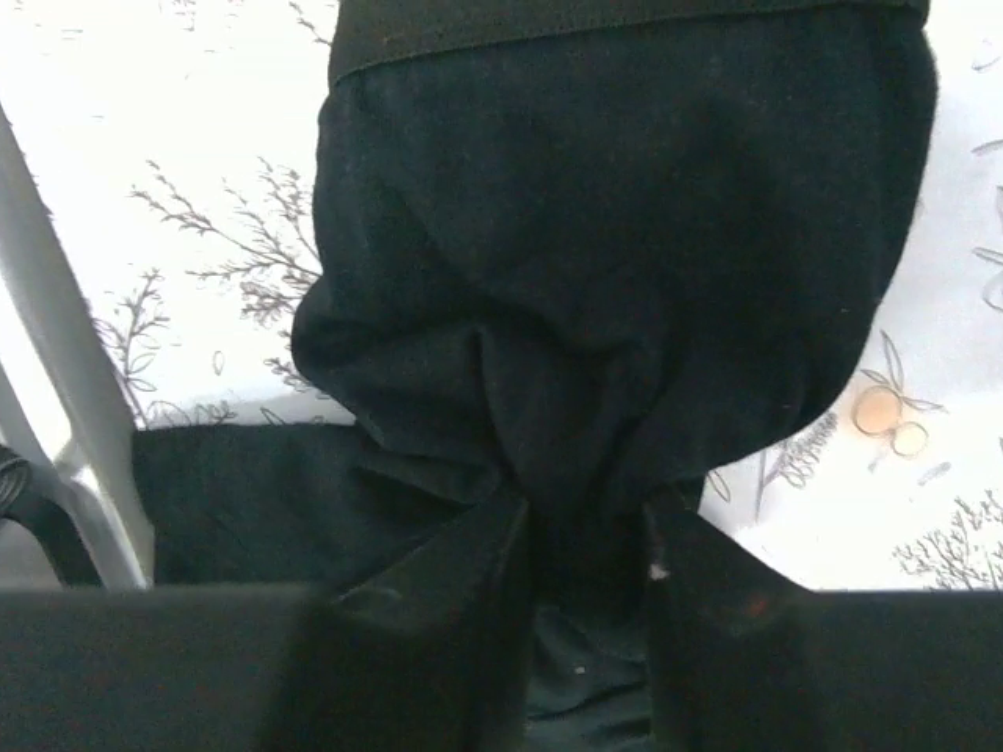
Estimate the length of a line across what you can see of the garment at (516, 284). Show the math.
True size ≈ 9.5 cm
Endpoints: (318, 176), (790, 433)
Size in pixels = sqrt((790 - 318)^2 + (433 - 176)^2) = 537 px
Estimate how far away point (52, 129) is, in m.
0.127
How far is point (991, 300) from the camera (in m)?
0.138
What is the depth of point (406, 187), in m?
0.106
